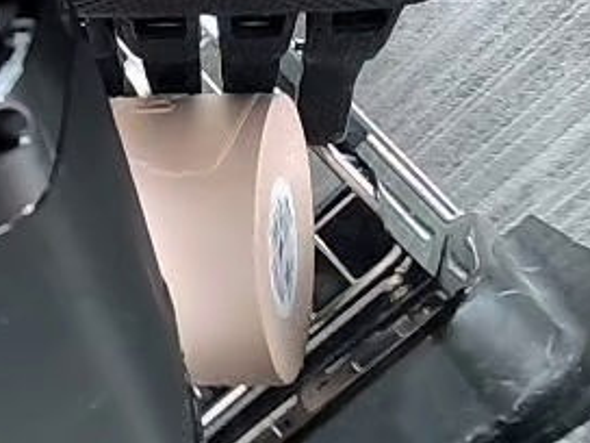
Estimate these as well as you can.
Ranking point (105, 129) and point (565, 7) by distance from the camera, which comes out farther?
point (565, 7)
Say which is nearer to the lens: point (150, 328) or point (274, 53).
point (150, 328)
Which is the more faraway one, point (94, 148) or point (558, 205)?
point (558, 205)
